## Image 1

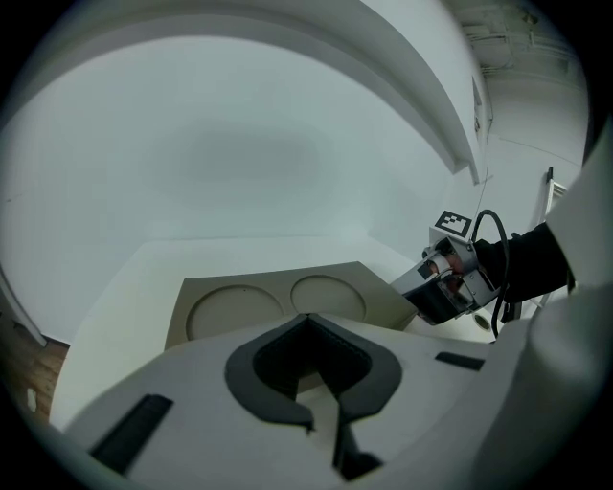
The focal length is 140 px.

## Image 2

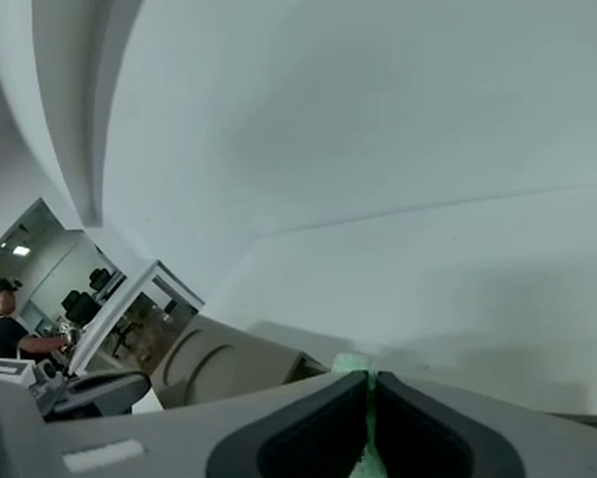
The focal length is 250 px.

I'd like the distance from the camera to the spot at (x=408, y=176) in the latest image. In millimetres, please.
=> 319mm
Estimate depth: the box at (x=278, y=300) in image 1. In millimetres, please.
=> 133mm
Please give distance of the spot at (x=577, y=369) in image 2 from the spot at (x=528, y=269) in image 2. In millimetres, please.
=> 100mm
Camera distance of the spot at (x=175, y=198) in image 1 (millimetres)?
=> 277mm
